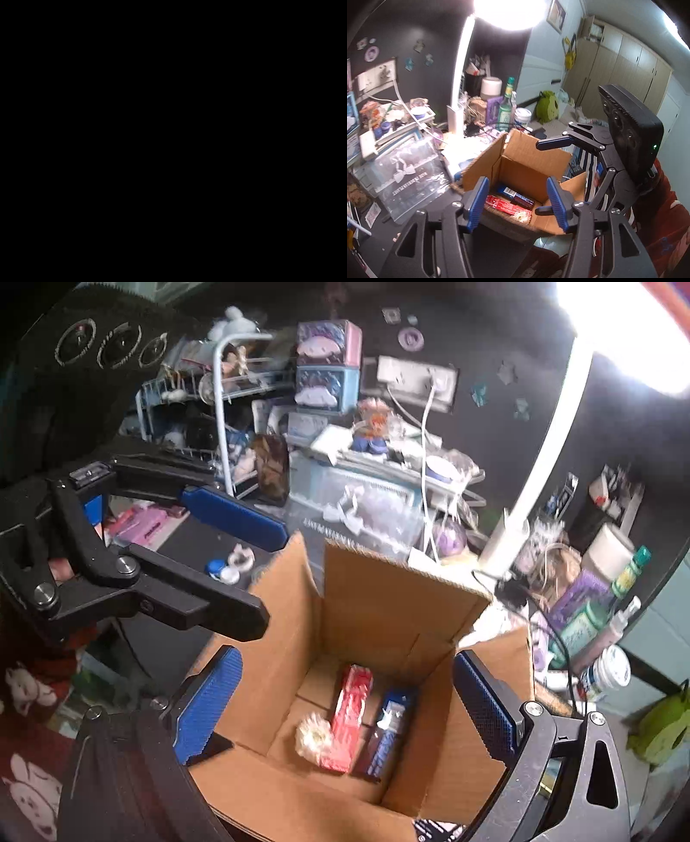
Which one is less deep in the scene, the open cardboard box at (379, 601) or the surface at (473, 390)? -> The open cardboard box at (379, 601).
Please tell me the depth of the surface at (392, 538) as seen from the camera. -> 39.2 centimetres, roughly.
What is the depth value of the red carton at (353, 717)? -> I'd estimate 24.6 centimetres.
Which has more distance from the camera: the blue carton at (388, 731) or the surface at (440, 418)? -> The surface at (440, 418).
What distance separates the surface at (503, 415) from the camera? -> It's about 36.2 centimetres away.
How far away does the surface at (228, 513) sit from the point where this was shot? -> Its depth is about 12.2 centimetres.
What's the distance from my viewpoint to the surface at (174, 530)? -> Roughly 47.7 centimetres from the viewpoint.
